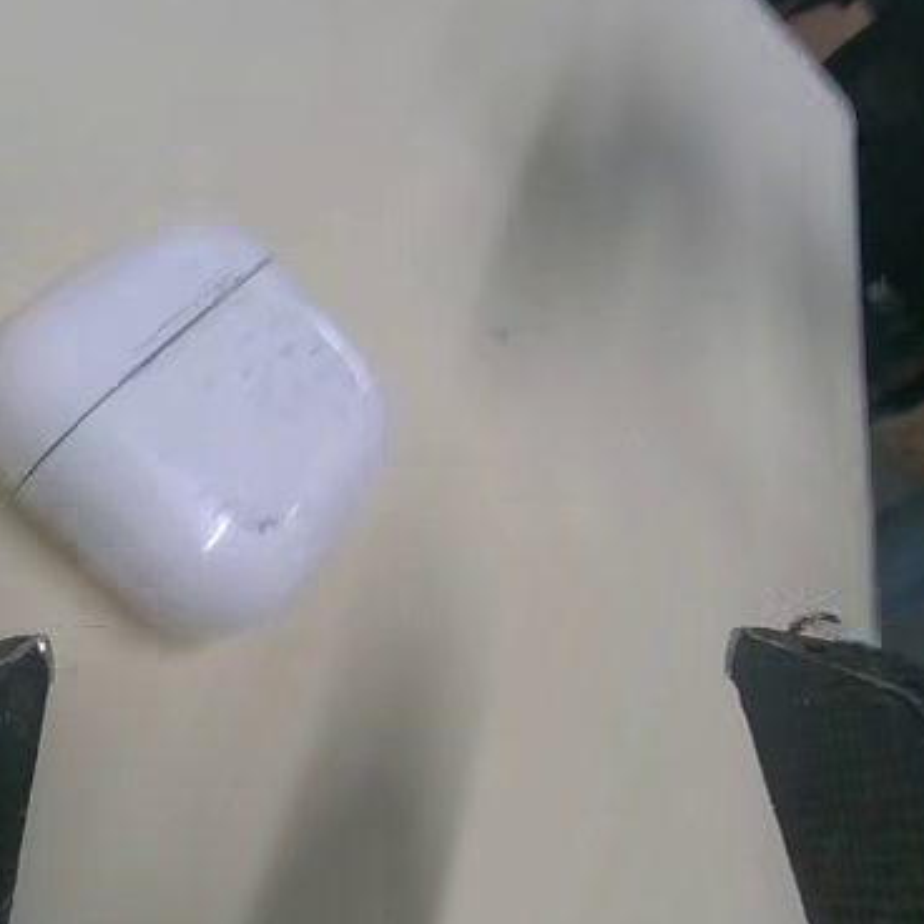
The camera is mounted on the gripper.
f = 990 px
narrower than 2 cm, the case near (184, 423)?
no
